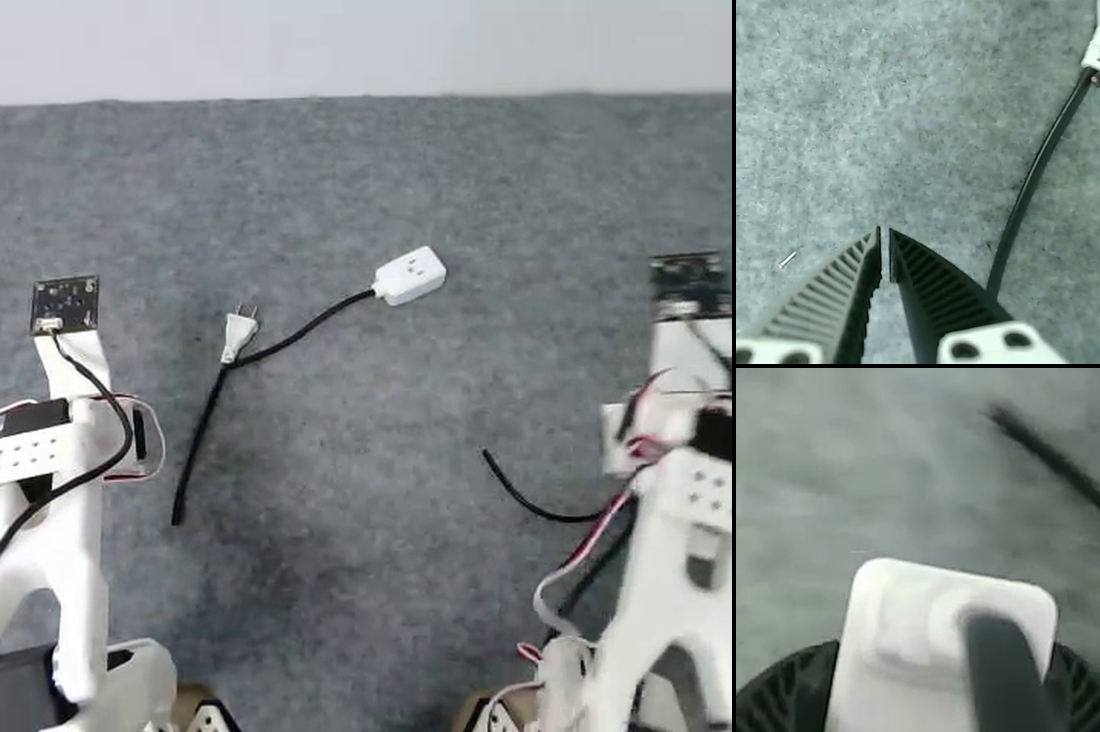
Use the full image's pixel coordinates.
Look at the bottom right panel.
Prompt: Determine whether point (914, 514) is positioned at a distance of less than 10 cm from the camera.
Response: No.

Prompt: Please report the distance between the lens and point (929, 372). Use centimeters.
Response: Approx. 19.5 cm.

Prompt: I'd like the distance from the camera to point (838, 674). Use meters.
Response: Approx. 0.112 m.

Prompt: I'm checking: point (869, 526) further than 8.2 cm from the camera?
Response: Yes.

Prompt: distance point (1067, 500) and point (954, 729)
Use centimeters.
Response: Approx. 10.3 cm.

